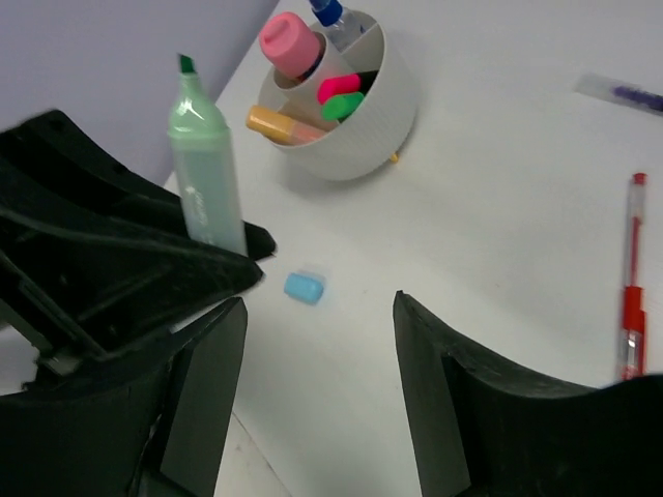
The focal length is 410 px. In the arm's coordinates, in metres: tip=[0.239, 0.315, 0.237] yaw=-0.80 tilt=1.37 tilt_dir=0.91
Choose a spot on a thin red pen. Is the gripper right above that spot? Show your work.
Thin red pen: at (634, 318)
Spot straight below the gripper: (483, 377)
Offset right in the picture ≈ 0.104 m
Offset up in the picture ≈ 0.026 m
Picture right, in the arm's axes = (cos(yaw), sin(yaw)) = (cos(-0.80), sin(-0.80)) = (0.697, -0.717)
Picture up, in the arm's axes = (-sin(yaw), cos(yaw)) = (0.717, 0.697)
Move = offset right × picture right + offset up × picture up = 0.104 × (0.697, -0.717) + 0.026 × (0.717, 0.697) = (0.091, -0.056) m
New position = tip + move = (0.239, 0.315) + (0.091, -0.056) = (0.330, 0.259) m
Length of the move = √(0.091² + (-0.056)²) = 0.107 m
Lined up (within 0.02 m)? 0.107 ≥ 0.02, so no
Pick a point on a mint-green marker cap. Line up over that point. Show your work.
Mint-green marker cap: at (339, 106)
Spot straight below the gripper: (483, 377)
Offset right in the picture ≈ -0.046 m
Offset up in the picture ≈ 0.199 m
Picture right, in the arm's axes = (cos(yaw), sin(yaw)) = (cos(-0.80), sin(-0.80)) = (0.697, -0.717)
Picture up, in the arm's axes = (-sin(yaw), cos(yaw)) = (0.717, 0.697)
Move = offset right × picture right + offset up × picture up = -0.046 × (0.697, -0.717) + 0.199 × (0.717, 0.697) = (0.111, 0.172) m
New position = tip + move = (0.239, 0.315) + (0.111, 0.172) = (0.350, 0.487) m
Length of the move = √(0.111² + 0.172²) = 0.205 m
Lined up to begin with (within 0.02 m)? 0.205 ≥ 0.02, so no
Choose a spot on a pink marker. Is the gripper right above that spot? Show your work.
Pink marker: at (288, 41)
Spot straight below the gripper: (483, 377)
Offset right in the picture ≈ -0.067 m
Offset up in the picture ≈ 0.246 m
Picture right, in the arm's axes = (cos(yaw), sin(yaw)) = (cos(-0.80), sin(-0.80)) = (0.697, -0.717)
Picture up, in the arm's axes = (-sin(yaw), cos(yaw)) = (0.717, 0.697)
Move = offset right × picture right + offset up × picture up = -0.067 × (0.697, -0.717) + 0.246 × (0.717, 0.697) = (0.130, 0.220) m
New position = tip + move = (0.239, 0.315) + (0.130, 0.220) = (0.369, 0.535) m
Length of the move = √(0.130² + 0.220²) = 0.256 m
Lined up (within 0.02 m)? 0.256 ≥ 0.02, so no
